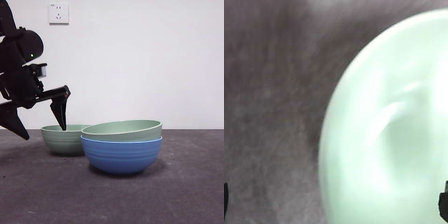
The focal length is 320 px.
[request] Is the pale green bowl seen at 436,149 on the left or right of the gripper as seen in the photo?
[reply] Right, as far as I can tell.
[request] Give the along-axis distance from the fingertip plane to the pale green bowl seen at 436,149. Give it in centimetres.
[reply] About 6.9 centimetres.
